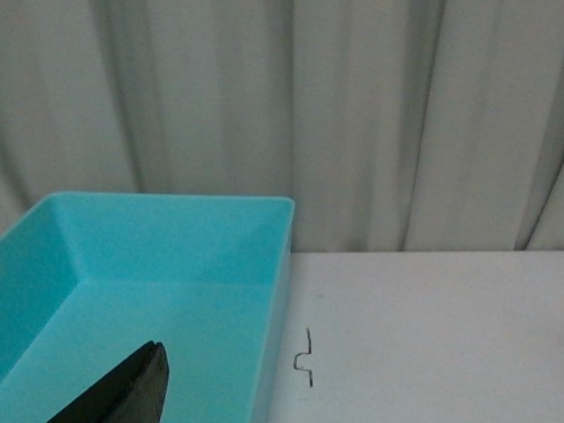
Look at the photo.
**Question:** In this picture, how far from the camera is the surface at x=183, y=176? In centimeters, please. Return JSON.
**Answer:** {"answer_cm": 55.2}

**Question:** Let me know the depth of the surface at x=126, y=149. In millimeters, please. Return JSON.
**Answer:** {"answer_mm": 535}

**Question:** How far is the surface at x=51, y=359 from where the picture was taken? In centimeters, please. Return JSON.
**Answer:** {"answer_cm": 46.3}

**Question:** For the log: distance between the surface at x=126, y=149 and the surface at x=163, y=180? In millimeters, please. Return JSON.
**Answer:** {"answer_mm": 50}

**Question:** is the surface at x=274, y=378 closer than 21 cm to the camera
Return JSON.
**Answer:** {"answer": false}

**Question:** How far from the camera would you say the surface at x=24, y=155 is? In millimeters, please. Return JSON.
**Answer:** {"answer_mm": 559}

